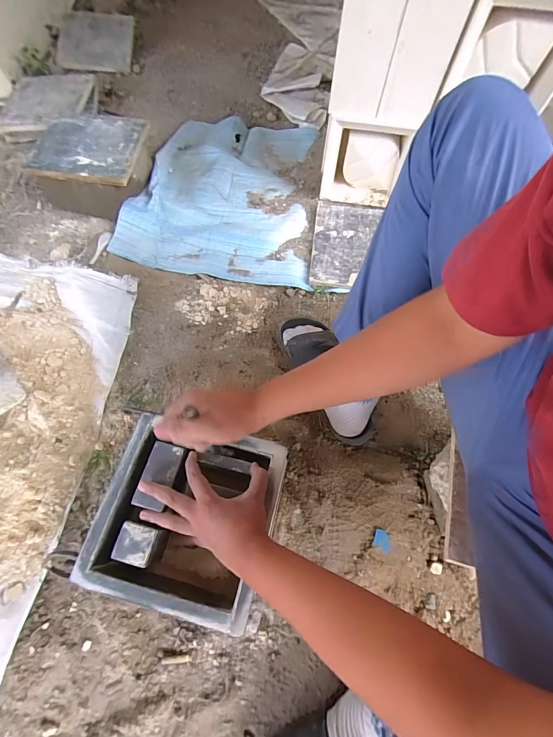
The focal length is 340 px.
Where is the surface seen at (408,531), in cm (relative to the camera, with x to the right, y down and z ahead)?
(22.4, 27.8, 57.3)

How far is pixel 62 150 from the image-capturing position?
31.04 inches

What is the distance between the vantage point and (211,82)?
1091mm

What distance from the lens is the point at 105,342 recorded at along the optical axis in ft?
2.304

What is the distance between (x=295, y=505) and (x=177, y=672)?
0.963 feet

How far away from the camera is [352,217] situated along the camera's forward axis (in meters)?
0.859

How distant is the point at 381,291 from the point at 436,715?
1.471 feet

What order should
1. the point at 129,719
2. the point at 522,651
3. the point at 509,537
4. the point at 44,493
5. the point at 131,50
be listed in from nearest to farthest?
the point at 522,651 → the point at 509,537 → the point at 129,719 → the point at 44,493 → the point at 131,50

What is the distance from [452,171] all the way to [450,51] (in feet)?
1.433

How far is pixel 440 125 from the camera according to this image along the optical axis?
41.4 cm

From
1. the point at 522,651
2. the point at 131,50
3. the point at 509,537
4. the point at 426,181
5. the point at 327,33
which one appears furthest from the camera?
the point at 327,33

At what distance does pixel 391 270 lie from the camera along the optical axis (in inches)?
19.21

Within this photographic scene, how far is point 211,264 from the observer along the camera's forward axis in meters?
0.818

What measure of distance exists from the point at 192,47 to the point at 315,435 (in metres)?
1.435

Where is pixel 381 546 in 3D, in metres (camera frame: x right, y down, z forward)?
(0.176, 0.299, 0.563)

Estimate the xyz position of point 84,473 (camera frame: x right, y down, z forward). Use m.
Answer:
(-0.345, 0.189, 0.602)

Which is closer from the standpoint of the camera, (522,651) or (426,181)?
(522,651)

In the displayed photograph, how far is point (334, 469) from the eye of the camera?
61.7 centimetres

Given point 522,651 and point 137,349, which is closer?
point 522,651

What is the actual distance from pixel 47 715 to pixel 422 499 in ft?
2.126

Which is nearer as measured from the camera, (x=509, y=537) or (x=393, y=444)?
(x=509, y=537)

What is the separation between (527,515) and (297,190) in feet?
2.883

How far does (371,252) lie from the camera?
508 millimetres
